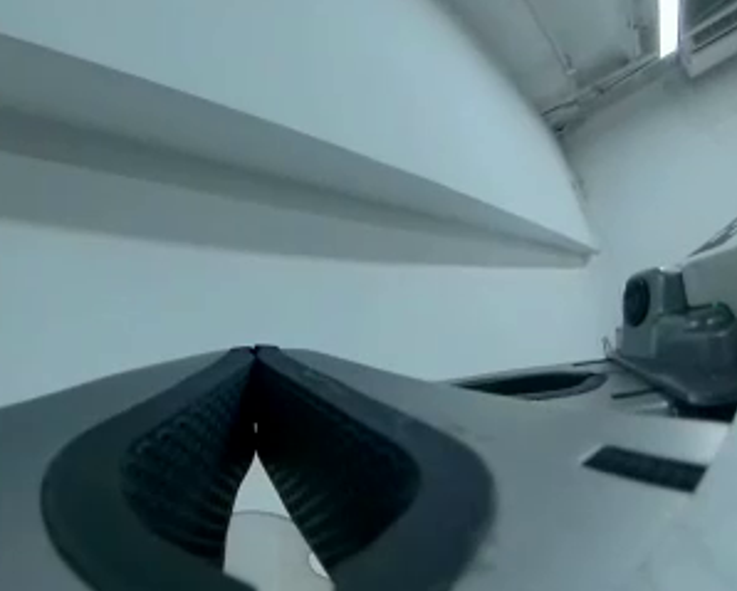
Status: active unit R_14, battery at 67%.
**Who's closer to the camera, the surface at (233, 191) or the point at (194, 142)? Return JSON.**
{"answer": "point at (194, 142)"}

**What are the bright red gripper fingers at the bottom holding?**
The gripper fingers are black, not red, and they don't appear to be holding anything.

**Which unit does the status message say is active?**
The status message says the active unit is R_14.

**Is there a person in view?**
No, nobody is visible.

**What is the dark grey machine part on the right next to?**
It is next to a pale wall.

